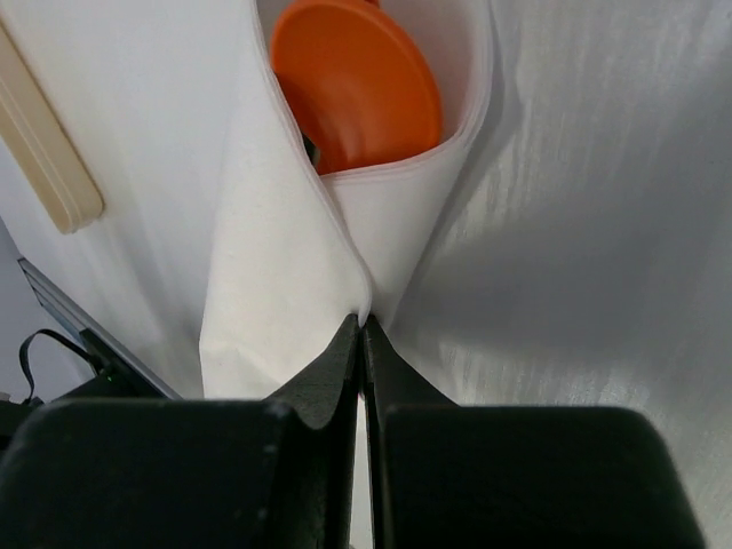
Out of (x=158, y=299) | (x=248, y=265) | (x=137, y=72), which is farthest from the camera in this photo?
(x=158, y=299)

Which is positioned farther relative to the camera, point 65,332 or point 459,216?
point 65,332

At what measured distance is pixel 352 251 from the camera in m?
0.126

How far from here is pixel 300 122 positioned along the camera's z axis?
119 millimetres

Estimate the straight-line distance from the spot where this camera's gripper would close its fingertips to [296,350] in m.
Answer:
0.031

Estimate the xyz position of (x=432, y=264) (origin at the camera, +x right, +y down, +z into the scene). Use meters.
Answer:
(0.018, -0.003, 0.125)

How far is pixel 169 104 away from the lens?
178 mm

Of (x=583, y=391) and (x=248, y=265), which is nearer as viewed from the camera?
(x=583, y=391)

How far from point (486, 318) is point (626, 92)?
0.208ft

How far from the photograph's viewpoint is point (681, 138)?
2.98 inches

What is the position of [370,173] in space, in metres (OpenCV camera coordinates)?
(0.001, -0.025, 0.112)

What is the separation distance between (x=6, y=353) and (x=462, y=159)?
782 mm

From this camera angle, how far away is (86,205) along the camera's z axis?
0.883 feet

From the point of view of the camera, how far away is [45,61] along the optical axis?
240 mm

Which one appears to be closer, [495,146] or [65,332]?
[495,146]

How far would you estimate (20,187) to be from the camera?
1.368ft

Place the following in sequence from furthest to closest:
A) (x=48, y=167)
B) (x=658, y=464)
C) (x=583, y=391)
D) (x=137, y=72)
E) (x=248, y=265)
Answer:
(x=48, y=167), (x=137, y=72), (x=248, y=265), (x=583, y=391), (x=658, y=464)

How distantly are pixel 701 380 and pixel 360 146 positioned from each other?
3.63 inches

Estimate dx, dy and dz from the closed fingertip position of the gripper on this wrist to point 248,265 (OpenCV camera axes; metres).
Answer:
(-0.038, -0.021, 0.006)

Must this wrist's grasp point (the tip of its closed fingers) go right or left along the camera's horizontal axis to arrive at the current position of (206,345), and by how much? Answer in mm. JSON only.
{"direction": "left", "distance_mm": 66}

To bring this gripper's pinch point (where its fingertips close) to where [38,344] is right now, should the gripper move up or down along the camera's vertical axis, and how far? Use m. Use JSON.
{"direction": "down", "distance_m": 0.089}

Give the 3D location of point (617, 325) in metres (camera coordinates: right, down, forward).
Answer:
(0.055, 0.011, 0.098)

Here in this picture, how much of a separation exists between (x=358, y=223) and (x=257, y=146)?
0.037m

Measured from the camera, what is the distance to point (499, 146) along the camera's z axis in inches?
3.84

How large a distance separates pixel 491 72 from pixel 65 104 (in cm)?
25.6

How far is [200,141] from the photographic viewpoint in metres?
0.176
